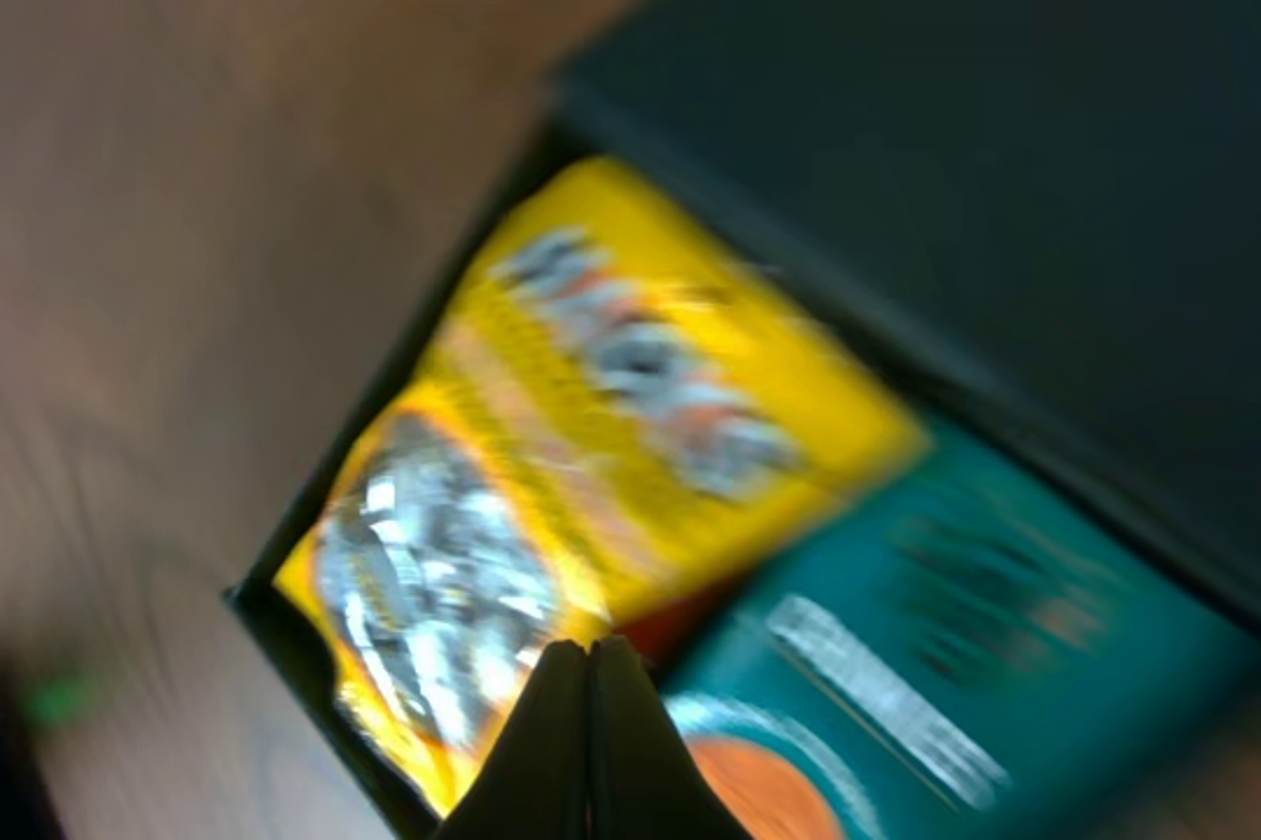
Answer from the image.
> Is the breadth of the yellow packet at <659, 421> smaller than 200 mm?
yes
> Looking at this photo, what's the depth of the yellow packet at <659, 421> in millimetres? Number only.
173
